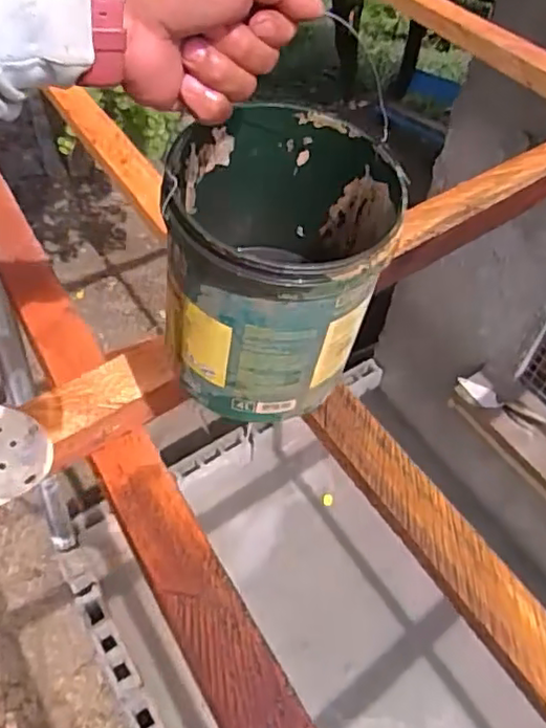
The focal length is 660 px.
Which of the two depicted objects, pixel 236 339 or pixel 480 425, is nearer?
pixel 236 339

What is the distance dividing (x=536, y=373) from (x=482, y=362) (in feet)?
0.733

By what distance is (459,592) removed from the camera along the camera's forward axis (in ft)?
2.014

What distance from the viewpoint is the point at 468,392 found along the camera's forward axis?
2.614m

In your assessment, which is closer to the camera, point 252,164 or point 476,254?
point 252,164

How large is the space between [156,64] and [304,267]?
152mm

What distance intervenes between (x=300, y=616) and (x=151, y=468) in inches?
82.30

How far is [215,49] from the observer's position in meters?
0.338

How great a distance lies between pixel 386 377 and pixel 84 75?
8.920ft

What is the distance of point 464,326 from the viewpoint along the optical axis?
2.658 m

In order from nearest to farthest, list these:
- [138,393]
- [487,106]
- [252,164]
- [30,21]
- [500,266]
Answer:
[30,21] < [252,164] < [138,393] < [487,106] < [500,266]

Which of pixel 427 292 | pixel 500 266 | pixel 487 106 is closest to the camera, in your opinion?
pixel 487 106

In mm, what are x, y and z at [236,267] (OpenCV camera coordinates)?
(-23, -62, 411)

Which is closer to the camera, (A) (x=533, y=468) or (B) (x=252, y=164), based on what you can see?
(B) (x=252, y=164)

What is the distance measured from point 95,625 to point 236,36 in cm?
273.5

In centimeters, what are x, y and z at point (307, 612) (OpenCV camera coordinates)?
(13.4, 92.9, 272.9)

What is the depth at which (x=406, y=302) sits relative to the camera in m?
2.815

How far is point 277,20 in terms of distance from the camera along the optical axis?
33.4 centimetres

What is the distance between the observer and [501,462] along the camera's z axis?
8.340ft

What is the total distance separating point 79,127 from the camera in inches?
38.44

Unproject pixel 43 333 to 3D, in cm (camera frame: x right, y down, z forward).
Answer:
(-31.6, -4.5, 91.2)

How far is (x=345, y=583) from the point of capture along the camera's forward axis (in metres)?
2.853

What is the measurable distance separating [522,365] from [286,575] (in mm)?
1253
